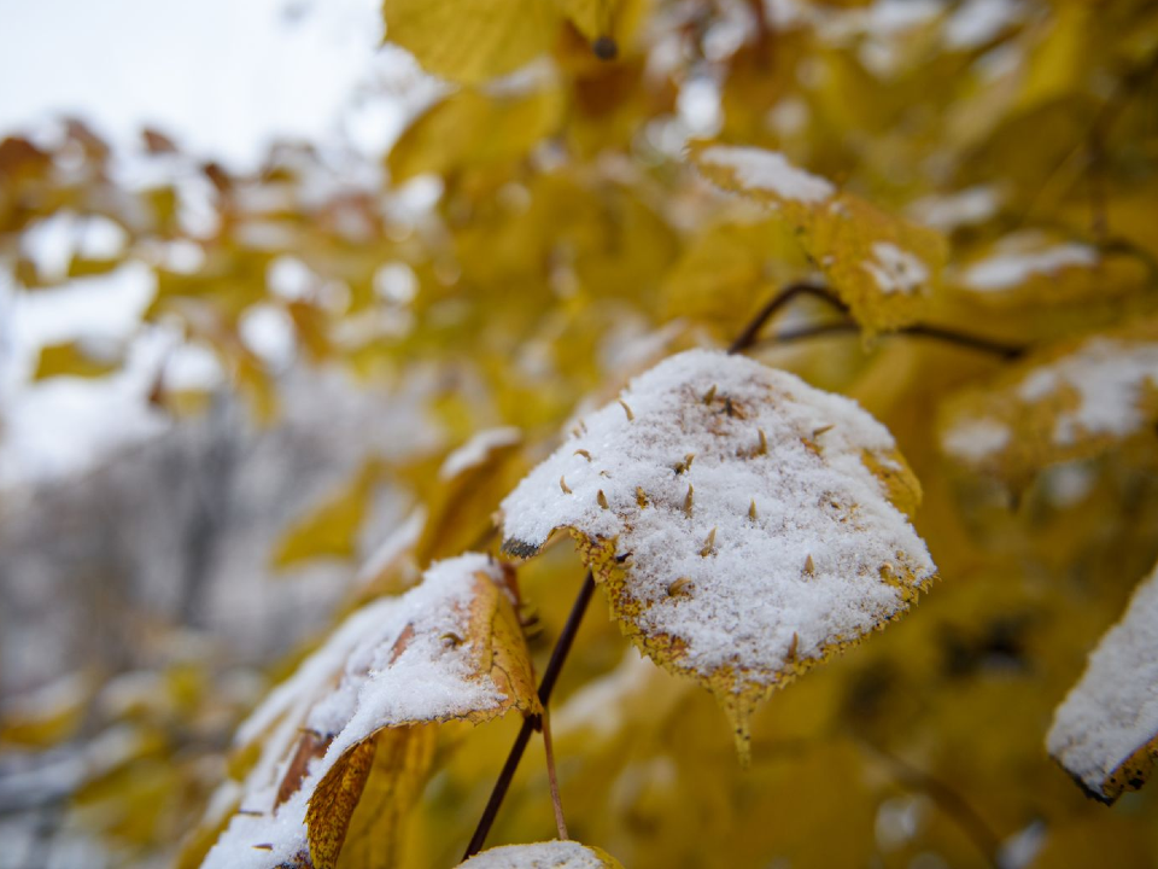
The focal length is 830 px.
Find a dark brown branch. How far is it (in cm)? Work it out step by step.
Position in the image: (533, 721)
Opposite edges: (466, 858), (591, 576)
Apparent span = √((591 - 466)² + (858 - 576)²) = 308 px
True span ≈ 3.7 cm
Depth = focal length × true span / apparent span = 830 × 3.7 / 308 = 10.0 cm
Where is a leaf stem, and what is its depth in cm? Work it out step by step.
Position in the image: (851, 326)
Opposite edges: (752, 319), (1024, 348)
Apparent span = √((1024 - 752)² + (348 - 319)²) = 274 px
True span ≈ 5.0 cm
Depth = focal length × true span / apparent span = 830 × 5.0 / 274 = 15.1 cm
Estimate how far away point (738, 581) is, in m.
0.08
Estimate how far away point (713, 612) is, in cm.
7.9
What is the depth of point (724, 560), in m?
0.08
